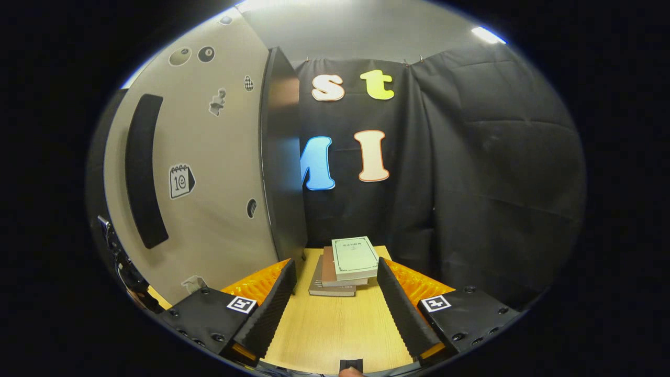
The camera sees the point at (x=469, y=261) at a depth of 49.1 cm.
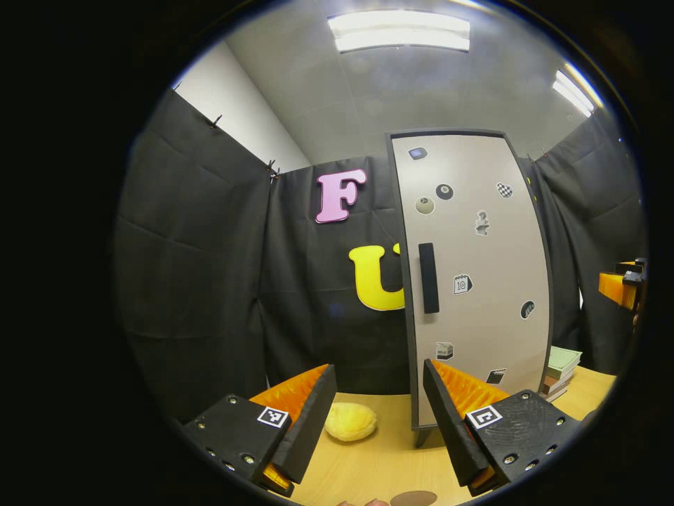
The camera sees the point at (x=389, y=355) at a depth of 76.9 cm.
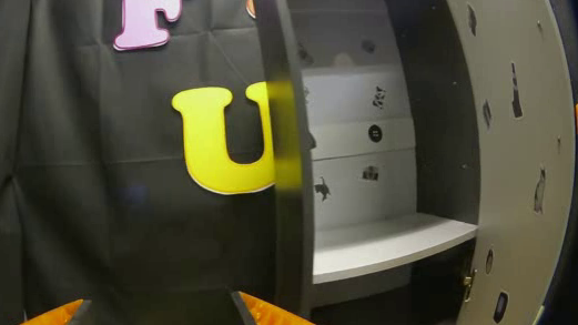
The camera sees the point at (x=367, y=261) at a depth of 50.3 cm.
